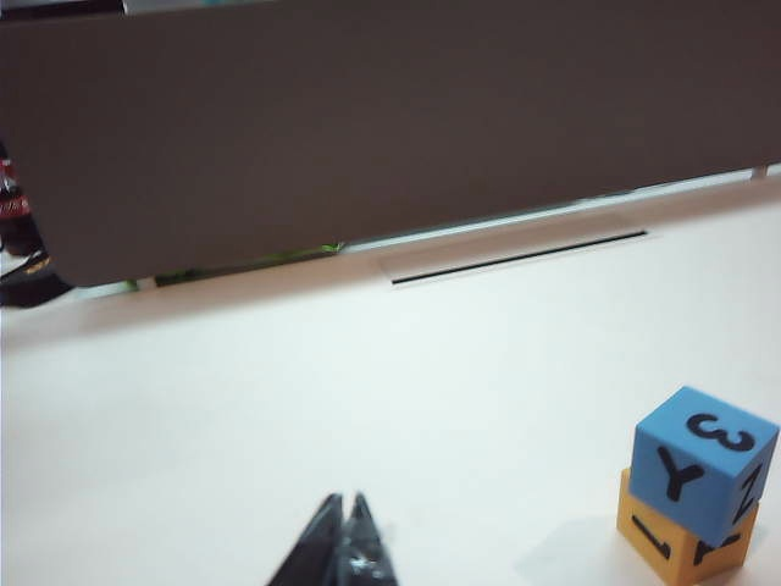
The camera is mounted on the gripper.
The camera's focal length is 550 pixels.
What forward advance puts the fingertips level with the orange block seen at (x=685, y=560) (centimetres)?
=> Close to 13.2 cm.
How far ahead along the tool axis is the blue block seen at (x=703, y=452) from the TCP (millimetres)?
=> Close to 136 mm.
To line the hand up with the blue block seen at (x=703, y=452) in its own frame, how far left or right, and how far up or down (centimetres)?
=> Aligning the claw with the blue block seen at (x=703, y=452) in the end effector's frame takes 15.4 cm to the right and 11.8 cm down.
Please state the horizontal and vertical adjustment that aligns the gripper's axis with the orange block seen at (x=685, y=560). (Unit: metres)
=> You'd move 0.163 m to the right and 0.195 m down.
